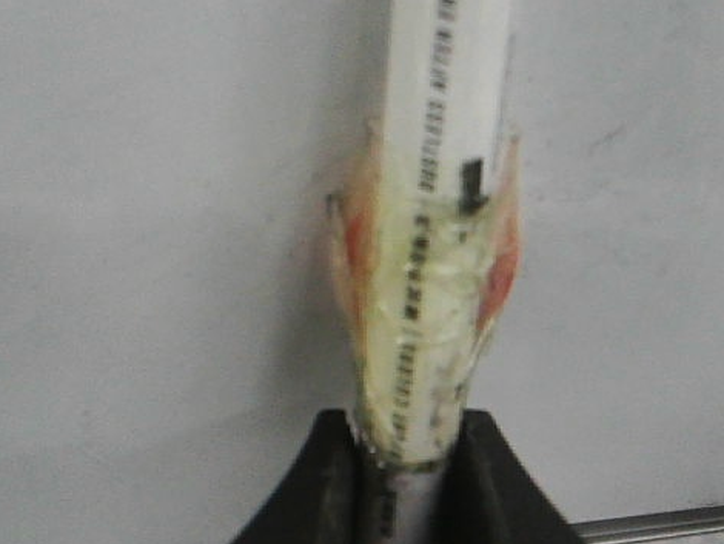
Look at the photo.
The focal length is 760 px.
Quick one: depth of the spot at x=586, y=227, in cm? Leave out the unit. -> 12.9
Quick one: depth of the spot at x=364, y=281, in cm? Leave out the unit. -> 9.9
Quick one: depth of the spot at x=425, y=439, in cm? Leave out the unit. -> 10.3
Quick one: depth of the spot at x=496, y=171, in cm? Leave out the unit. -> 9.9
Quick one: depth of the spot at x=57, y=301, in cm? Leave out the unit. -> 11.6
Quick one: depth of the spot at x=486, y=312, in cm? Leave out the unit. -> 10.4
